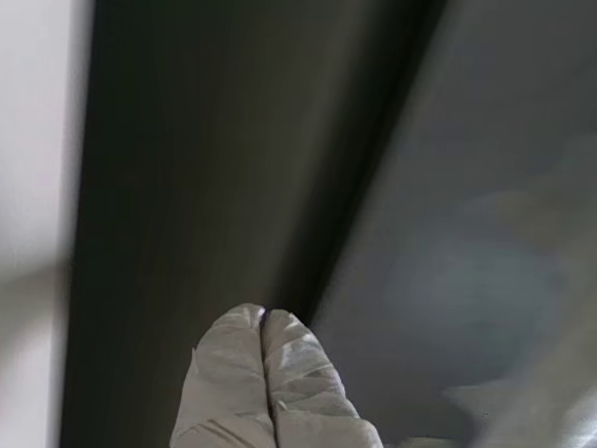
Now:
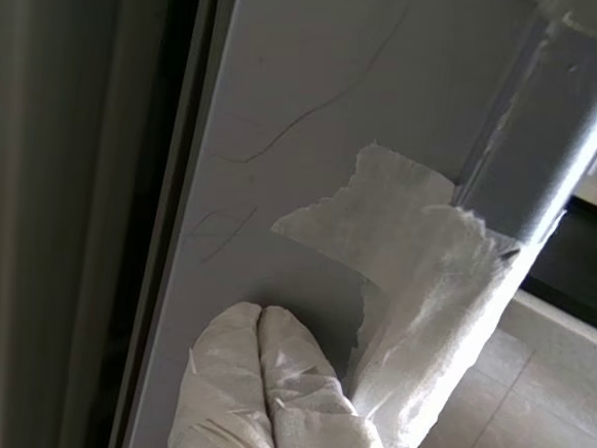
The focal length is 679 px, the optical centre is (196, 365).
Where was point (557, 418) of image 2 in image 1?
out of view
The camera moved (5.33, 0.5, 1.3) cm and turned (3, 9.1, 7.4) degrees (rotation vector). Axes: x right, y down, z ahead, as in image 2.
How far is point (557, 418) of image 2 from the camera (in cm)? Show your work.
In image 1: out of view, so can't triangulate
Estimated depth ≈ 189.7 cm
